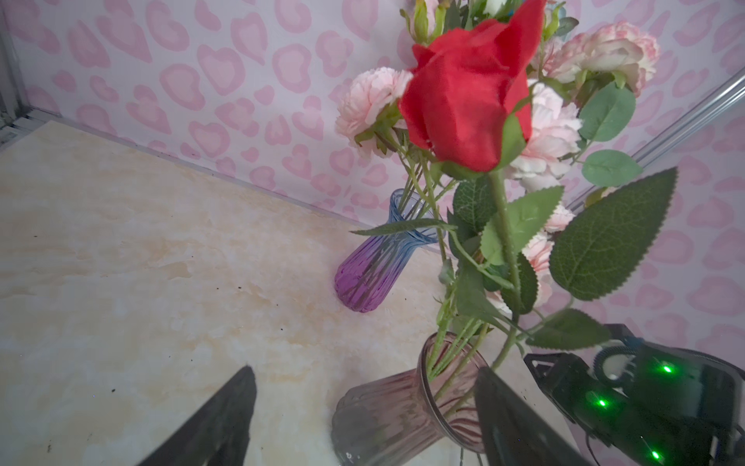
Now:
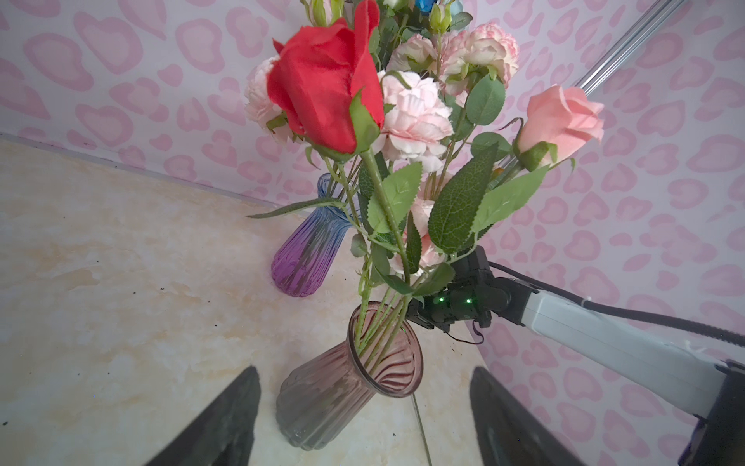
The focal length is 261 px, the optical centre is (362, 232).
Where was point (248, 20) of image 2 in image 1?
[336, 42]
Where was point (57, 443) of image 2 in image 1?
[147, 418]
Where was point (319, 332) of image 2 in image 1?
[377, 351]
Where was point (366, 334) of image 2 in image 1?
[436, 367]
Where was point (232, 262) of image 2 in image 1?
[300, 269]
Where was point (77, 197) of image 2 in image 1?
[182, 199]
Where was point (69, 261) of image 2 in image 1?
[171, 254]
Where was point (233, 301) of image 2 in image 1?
[298, 308]
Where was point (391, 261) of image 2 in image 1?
[489, 294]
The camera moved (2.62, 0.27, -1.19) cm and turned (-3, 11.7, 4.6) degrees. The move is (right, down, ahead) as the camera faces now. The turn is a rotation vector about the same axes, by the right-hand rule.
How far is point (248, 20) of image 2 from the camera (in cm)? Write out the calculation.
Same point in image 1: (336, 42)
Lens distortion: small, but non-square pixels can throw off triangulation
Estimated depth ≈ 41.7 cm
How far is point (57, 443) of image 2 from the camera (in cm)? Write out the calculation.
Same point in image 1: (147, 418)
Lens distortion: small, but non-square pixels can throw off triangulation
Estimated depth ≈ 25.4 cm
